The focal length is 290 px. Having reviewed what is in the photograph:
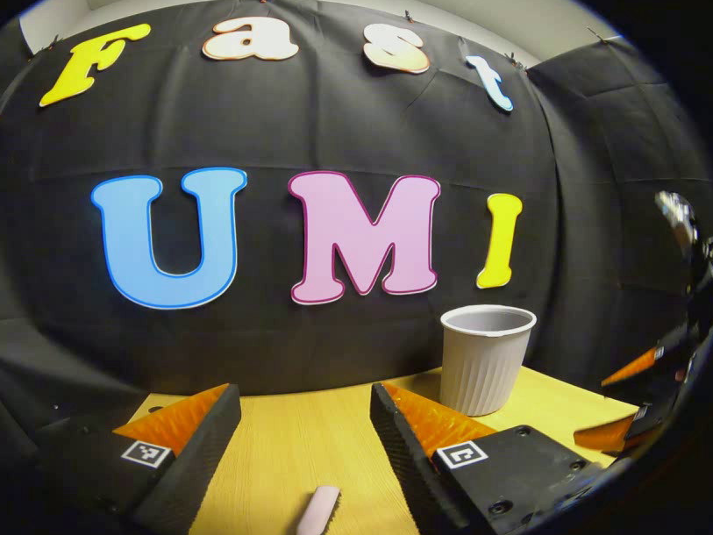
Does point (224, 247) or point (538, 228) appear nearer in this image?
point (224, 247)

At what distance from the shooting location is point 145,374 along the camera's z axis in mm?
398

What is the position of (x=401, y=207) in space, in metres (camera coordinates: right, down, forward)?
(0.083, -0.121, 0.491)

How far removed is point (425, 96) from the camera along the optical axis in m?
0.518

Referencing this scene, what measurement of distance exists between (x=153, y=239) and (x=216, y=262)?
0.111m

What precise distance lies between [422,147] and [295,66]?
1.027 feet

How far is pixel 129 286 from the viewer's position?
0.340m

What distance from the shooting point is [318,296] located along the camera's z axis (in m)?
0.468

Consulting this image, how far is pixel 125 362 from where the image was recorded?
37.4 cm

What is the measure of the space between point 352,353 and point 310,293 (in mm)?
173

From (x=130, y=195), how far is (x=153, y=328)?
26.2cm

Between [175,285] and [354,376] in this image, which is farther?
[354,376]

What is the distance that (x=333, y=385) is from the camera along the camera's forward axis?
1.784 feet

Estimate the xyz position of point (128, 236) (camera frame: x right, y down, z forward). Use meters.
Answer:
(-0.346, -0.054, 0.324)

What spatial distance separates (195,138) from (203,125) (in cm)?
3.0

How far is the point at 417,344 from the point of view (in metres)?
0.578

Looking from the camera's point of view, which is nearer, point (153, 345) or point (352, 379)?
point (153, 345)

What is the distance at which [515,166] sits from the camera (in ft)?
1.987

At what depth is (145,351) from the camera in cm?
38.5

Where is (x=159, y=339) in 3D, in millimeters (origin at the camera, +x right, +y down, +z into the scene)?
(-340, 151, 389)

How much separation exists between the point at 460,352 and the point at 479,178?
0.412 meters
